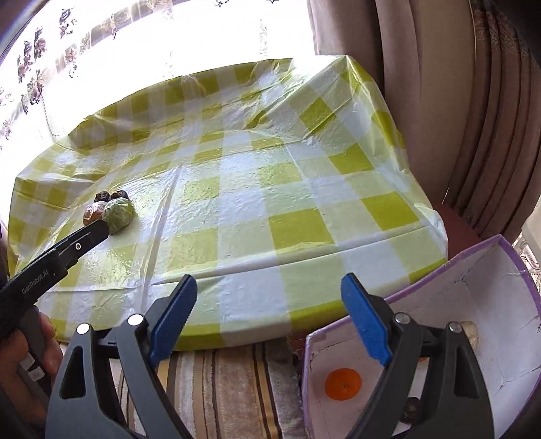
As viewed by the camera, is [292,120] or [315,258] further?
[292,120]

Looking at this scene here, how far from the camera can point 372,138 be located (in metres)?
0.26

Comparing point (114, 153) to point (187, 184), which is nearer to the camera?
point (187, 184)

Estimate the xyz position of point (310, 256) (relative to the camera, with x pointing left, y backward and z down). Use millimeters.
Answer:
(-38, -187, 31)

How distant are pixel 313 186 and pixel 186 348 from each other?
0.761 feet

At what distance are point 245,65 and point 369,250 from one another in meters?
0.59

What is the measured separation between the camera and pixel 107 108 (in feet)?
1.42

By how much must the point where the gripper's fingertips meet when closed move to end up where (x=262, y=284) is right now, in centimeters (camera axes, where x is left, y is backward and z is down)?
(0.7, -4.3, 1.7)

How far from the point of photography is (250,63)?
47.8 centimetres

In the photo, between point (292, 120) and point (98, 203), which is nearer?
point (98, 203)

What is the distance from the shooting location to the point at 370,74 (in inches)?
10.52

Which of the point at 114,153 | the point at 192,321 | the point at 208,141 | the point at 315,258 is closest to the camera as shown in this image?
the point at 192,321

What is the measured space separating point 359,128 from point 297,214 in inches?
7.25

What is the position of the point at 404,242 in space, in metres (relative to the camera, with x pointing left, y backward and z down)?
(-0.138, -0.181, 0.020)

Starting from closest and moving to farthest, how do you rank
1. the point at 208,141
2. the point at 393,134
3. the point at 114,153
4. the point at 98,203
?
the point at 393,134 < the point at 98,203 < the point at 208,141 < the point at 114,153

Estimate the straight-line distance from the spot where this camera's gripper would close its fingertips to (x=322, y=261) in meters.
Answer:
0.07

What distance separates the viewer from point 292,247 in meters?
0.20

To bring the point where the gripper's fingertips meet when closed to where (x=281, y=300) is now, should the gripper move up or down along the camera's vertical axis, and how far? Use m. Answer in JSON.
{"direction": "down", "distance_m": 0.026}

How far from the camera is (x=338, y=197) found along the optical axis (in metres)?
0.24

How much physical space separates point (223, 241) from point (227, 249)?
0.01 meters

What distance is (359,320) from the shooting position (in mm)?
84

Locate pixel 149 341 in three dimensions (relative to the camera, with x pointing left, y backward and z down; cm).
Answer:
(4.6, -6.0, 4.5)

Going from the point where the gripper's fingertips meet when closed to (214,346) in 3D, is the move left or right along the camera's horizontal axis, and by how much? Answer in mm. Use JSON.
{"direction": "left", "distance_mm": 48}

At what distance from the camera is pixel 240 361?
0.491 ft

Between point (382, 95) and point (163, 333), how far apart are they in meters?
0.43

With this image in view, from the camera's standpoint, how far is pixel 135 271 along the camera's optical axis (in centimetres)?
19.5

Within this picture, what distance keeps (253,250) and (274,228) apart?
0.03 metres
